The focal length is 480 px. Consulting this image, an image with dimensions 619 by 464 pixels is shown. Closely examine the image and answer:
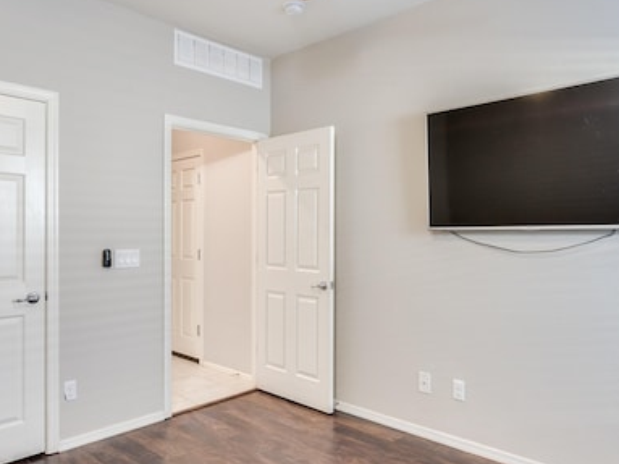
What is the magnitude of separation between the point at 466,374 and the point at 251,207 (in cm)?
218

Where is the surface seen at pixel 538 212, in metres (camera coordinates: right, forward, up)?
(1.20, 2.48, 0.10)

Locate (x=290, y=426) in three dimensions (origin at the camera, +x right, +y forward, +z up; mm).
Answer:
(-128, 3211, -1308)

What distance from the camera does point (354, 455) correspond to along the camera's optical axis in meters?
2.78

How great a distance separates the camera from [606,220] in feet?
7.39

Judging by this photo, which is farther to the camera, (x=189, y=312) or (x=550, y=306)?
(x=189, y=312)

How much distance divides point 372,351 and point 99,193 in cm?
207

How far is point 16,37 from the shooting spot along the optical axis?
8.97ft

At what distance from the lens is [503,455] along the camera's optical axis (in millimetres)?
2671

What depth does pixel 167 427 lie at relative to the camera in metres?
3.20

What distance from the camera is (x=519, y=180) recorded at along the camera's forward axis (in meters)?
2.55

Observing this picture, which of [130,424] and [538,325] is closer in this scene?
[538,325]

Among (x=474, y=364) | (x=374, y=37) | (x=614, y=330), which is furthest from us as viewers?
(x=374, y=37)

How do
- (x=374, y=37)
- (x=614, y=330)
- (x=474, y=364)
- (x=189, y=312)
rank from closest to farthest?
(x=614, y=330) < (x=474, y=364) < (x=374, y=37) < (x=189, y=312)

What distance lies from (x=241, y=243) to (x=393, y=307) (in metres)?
1.58

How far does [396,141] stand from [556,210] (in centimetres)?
115

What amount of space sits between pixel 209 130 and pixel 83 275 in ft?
4.49

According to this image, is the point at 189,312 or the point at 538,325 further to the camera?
the point at 189,312

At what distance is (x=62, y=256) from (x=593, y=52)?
10.2 feet

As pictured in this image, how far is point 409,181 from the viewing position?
10.3 ft

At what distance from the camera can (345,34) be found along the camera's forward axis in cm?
350

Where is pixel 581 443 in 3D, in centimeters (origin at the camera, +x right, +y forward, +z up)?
(139, 240, -108)

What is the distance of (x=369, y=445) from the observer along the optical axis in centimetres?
291
